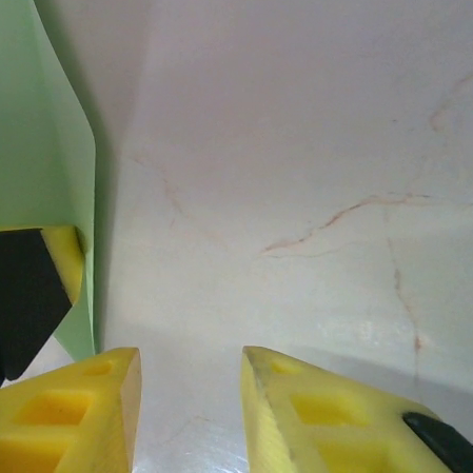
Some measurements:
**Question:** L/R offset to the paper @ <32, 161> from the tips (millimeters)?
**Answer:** 77mm to the left, roughly.

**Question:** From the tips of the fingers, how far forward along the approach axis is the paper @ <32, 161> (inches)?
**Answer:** That'd be 4.8in.

